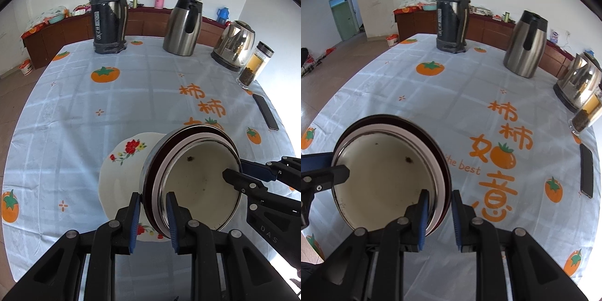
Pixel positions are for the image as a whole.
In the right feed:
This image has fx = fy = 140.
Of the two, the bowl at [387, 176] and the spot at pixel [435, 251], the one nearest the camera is the bowl at [387, 176].
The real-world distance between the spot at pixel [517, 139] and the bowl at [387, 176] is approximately 0.272 m.
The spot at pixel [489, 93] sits 0.353 m from the camera.
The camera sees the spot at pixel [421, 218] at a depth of 0.079 m.
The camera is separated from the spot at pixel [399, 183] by 0.139 m.
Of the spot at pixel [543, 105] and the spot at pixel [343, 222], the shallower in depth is the spot at pixel [343, 222].
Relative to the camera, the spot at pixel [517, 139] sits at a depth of 0.293 m.
